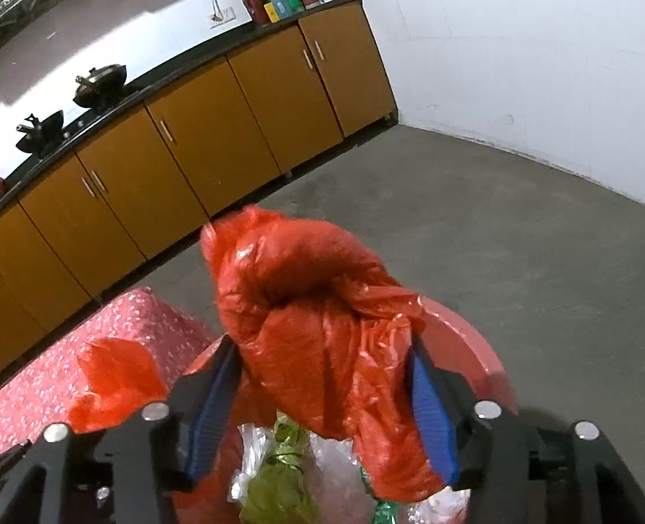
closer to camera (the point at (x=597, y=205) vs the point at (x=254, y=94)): point at (x=597, y=205)
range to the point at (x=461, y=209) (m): 1.13
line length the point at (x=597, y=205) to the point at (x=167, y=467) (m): 1.24
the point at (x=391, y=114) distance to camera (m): 1.86
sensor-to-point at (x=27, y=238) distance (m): 1.25
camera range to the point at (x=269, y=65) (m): 1.44
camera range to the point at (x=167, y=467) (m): 0.06
